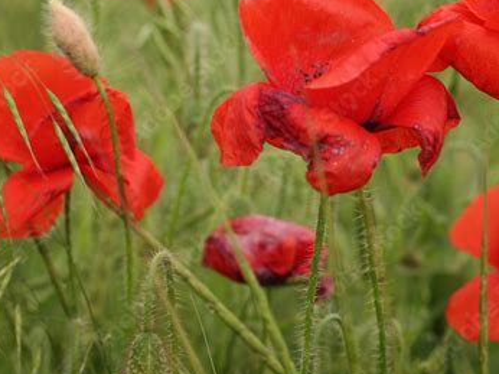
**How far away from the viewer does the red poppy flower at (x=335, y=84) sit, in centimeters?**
About 36.9 centimeters.

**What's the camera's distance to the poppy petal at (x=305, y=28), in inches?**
About 15.2 inches.

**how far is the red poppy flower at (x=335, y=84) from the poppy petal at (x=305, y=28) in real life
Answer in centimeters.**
About 2.1 centimeters.

